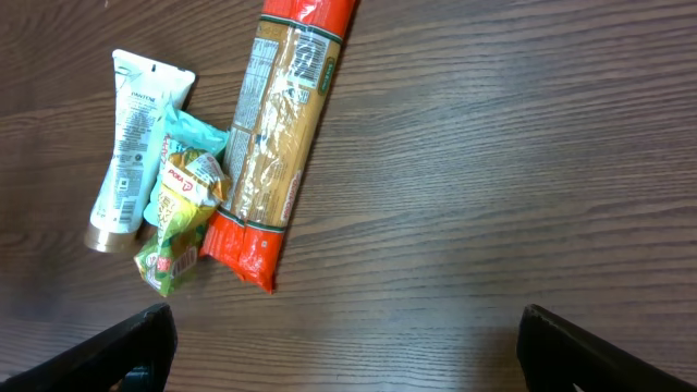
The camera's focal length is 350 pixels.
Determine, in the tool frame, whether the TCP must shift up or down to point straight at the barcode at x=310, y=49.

up

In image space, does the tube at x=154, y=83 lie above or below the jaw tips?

above

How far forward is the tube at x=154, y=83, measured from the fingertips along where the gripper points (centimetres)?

29.6 cm

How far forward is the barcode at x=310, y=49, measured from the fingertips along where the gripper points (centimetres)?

25.4 cm

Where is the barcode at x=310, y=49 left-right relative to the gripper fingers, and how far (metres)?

left by 0.031 m

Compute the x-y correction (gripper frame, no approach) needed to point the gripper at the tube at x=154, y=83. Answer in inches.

left by 7.7 in, then up by 1.0 in

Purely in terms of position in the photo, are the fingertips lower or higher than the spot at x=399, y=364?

higher

